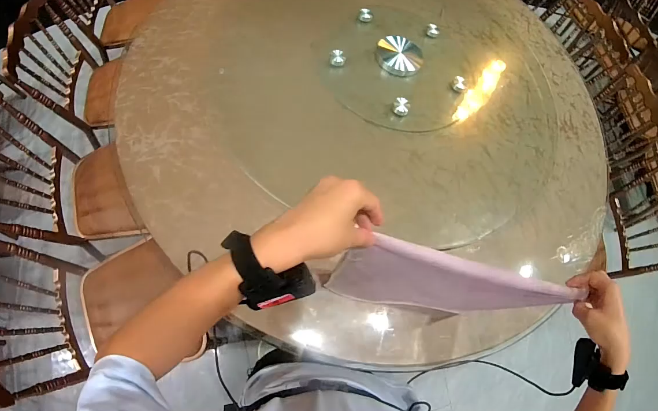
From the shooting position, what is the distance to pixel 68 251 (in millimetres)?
1260

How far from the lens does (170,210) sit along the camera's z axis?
0.712 meters

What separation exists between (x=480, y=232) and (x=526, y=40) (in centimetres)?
86.7

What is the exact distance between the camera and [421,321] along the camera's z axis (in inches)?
27.98

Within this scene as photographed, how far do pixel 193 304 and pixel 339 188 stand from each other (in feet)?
0.560

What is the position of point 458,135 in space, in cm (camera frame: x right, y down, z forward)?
(35.2, -19.1, 90.9)

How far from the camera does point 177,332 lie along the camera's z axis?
275 mm

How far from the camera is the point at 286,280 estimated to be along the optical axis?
340 mm

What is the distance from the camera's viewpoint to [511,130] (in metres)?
0.941

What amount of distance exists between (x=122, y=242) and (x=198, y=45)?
0.901 m

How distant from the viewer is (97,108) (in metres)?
1.095

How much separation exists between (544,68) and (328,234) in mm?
1241

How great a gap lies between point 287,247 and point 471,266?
25.1 centimetres

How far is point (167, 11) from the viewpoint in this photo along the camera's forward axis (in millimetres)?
905

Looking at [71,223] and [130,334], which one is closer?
[130,334]

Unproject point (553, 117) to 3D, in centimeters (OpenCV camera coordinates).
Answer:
(75.9, -29.7, 100.8)

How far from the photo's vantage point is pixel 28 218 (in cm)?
138.4

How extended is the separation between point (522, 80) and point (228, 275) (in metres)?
1.143

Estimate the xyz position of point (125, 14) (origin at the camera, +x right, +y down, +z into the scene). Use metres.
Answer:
(-0.870, -0.820, 1.181)
